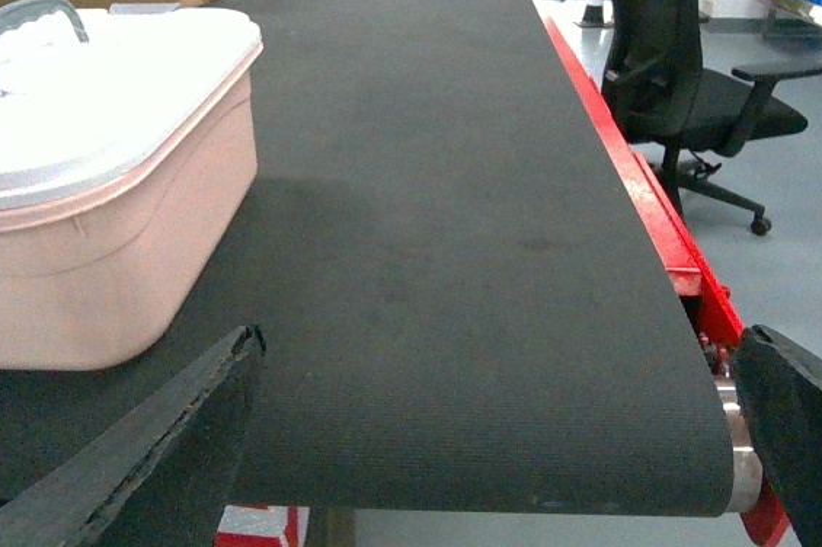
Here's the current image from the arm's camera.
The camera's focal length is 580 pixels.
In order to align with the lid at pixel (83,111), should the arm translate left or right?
left
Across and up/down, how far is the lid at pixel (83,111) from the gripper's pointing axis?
left by 21.8 centimeters; down by 4.8 centimeters
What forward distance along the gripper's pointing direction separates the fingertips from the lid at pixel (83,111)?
approx. 24.0 centimeters
